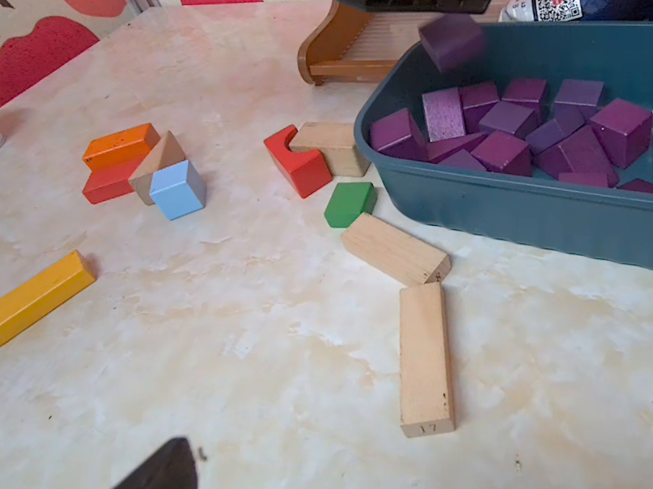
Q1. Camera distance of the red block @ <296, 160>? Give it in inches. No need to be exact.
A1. about 15 in

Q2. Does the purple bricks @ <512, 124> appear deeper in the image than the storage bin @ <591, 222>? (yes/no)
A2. yes

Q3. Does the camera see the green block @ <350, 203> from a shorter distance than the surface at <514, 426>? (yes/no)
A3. no

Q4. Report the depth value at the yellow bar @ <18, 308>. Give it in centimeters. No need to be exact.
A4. about 40 cm

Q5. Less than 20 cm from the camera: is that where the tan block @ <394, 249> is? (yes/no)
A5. no

